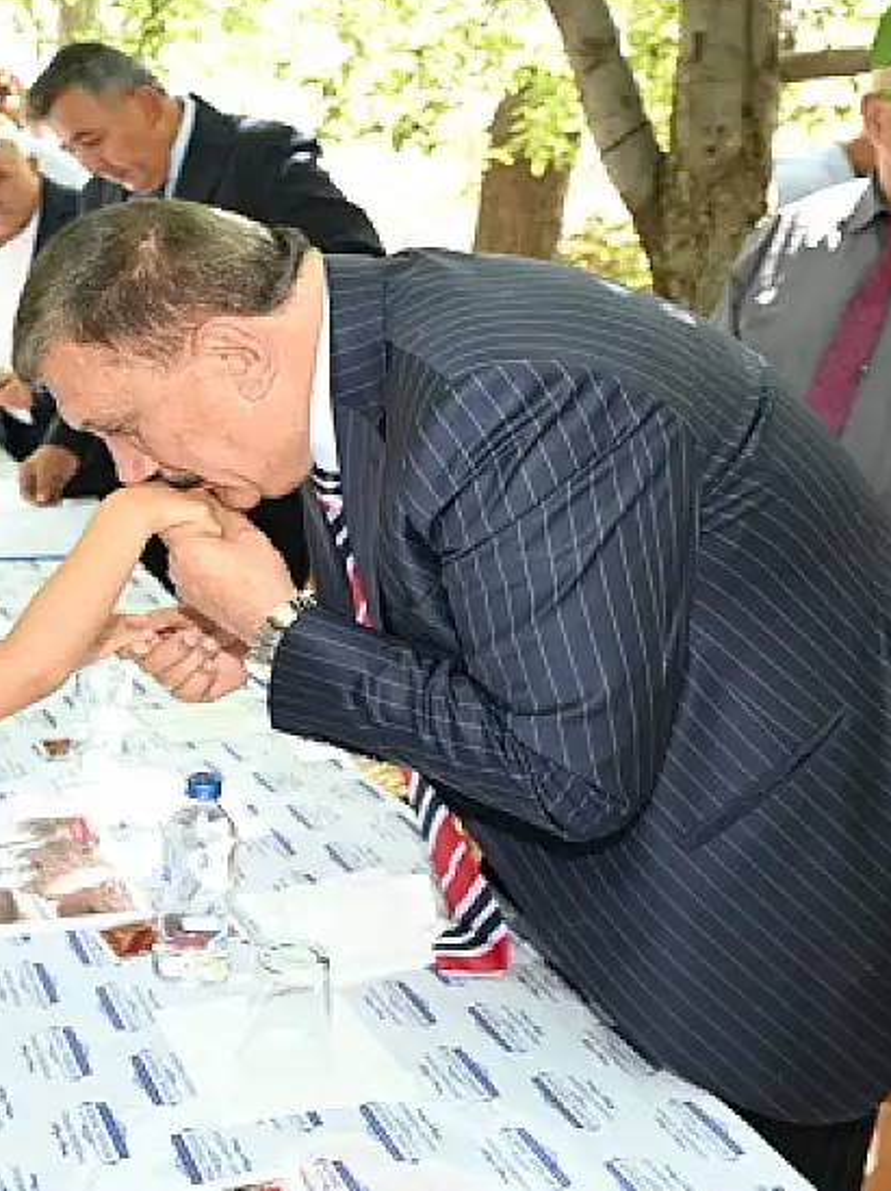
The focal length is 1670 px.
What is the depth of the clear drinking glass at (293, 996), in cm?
160.5
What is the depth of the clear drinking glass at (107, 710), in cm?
247.5
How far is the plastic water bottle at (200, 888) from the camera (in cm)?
184.5
